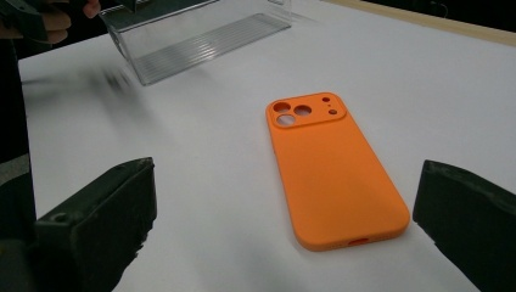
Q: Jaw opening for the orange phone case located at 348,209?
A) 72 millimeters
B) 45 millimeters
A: A
